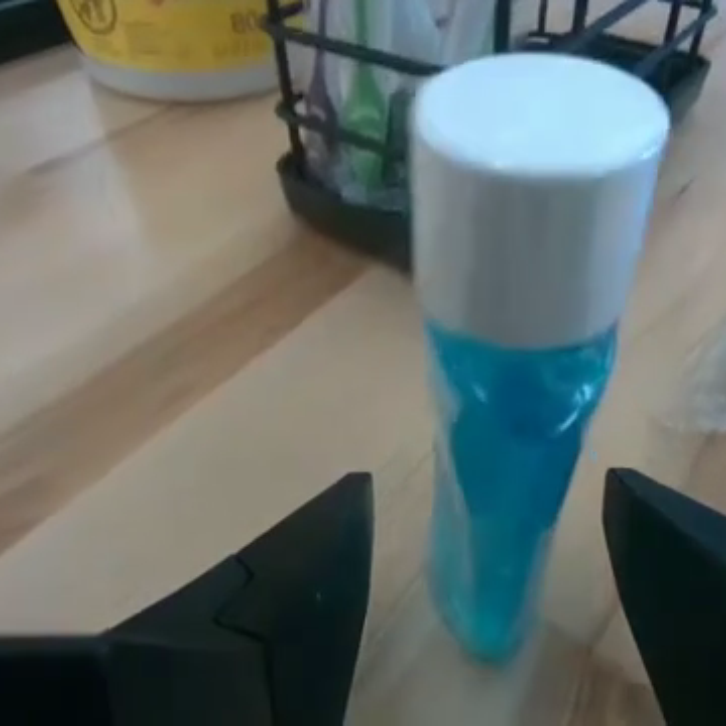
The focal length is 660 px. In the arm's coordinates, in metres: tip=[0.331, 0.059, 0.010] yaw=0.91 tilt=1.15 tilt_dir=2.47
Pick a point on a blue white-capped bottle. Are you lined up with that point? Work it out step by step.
Blue white-capped bottle: at (525, 364)
Spot straight below the gripper: (496, 483)
Gap right in the picture ≈ -0.003 m
Gap up in the picture ≈ -0.021 m, after correcting for the viewing angle (in raw pixels, the point is above the landing spot)
Picture right, in the arm's axes = (cos(yaw), sin(yaw)) = (cos(0.91), sin(0.91)) = (0.614, 0.790)
Picture up, in the arm's axes = (-sin(yaw), cos(yaw)) = (-0.790, 0.614)
Move = gap right * picture right + gap up * picture up = -0.003 * (0.614, 0.790) + (-0.021) * (-0.790, 0.614) = (0.015, -0.015) m
Goal = tip + move = (0.331, 0.059) + (0.015, -0.015) = (0.346, 0.044) m
Distance to move = sqrt(0.015^2 + (-0.015)^2) = 0.021 m
Lined up (within 0.02 m)? 0.021 >= 0.02, so no
